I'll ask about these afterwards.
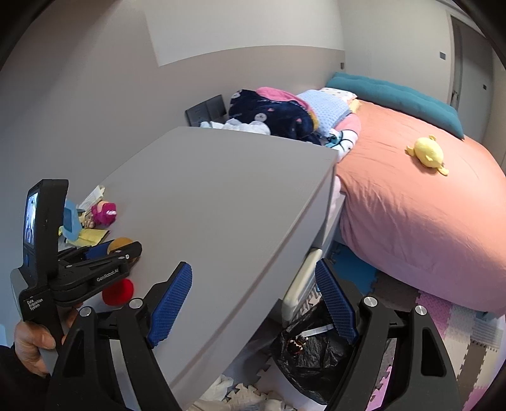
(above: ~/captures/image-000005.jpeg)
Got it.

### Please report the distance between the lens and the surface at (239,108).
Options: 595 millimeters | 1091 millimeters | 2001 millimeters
595 millimeters

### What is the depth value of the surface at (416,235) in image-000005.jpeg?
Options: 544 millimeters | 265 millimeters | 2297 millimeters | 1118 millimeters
544 millimeters

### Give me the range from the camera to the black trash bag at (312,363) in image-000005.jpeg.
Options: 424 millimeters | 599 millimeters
599 millimeters

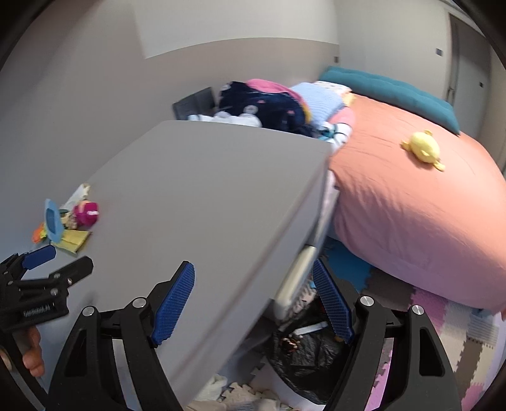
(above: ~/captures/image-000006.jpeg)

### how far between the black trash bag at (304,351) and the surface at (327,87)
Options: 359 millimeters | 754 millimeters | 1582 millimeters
1582 millimeters

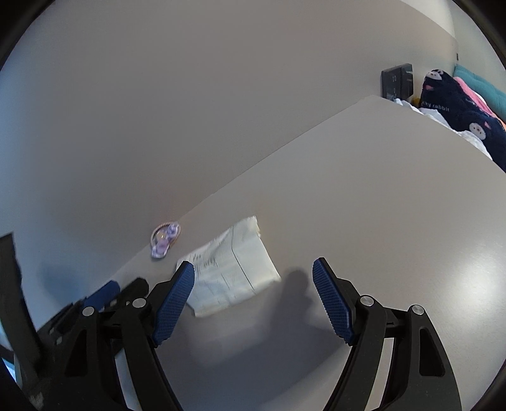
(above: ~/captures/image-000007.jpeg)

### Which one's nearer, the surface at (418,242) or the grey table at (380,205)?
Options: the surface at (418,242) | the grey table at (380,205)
the surface at (418,242)

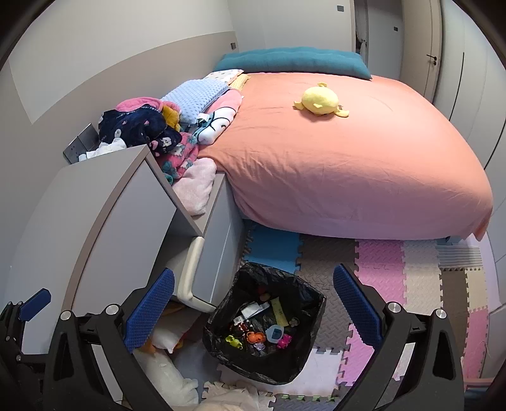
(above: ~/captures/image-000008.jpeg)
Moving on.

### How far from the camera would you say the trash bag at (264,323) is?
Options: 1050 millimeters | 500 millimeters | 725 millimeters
725 millimeters

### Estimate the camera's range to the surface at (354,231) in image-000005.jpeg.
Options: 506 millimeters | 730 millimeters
730 millimeters

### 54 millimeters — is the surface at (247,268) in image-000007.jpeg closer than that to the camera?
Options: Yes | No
No

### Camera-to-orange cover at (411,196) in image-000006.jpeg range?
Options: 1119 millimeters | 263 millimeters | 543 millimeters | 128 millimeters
543 millimeters

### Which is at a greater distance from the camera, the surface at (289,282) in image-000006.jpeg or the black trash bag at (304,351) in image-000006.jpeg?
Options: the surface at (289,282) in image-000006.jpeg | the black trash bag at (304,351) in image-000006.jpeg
the black trash bag at (304,351) in image-000006.jpeg

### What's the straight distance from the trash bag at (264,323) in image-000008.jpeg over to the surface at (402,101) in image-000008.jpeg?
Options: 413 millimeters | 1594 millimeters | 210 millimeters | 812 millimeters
1594 millimeters

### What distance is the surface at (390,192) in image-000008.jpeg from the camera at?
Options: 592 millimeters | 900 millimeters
592 millimeters

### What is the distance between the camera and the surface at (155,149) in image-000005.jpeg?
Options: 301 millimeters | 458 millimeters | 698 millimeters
458 millimeters

